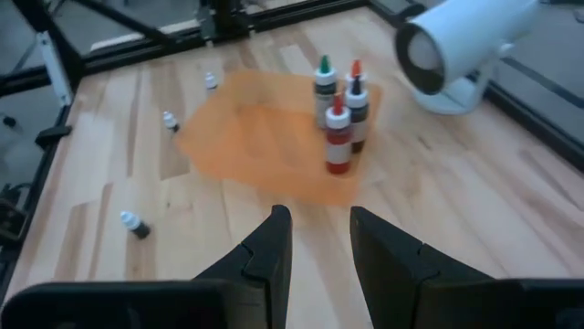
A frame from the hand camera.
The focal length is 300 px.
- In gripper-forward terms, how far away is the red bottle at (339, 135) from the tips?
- Approx. 10.0 inches
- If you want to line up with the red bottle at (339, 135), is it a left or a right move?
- Right
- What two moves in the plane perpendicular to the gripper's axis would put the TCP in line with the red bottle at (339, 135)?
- Right by 1.8 inches / down by 1.4 inches
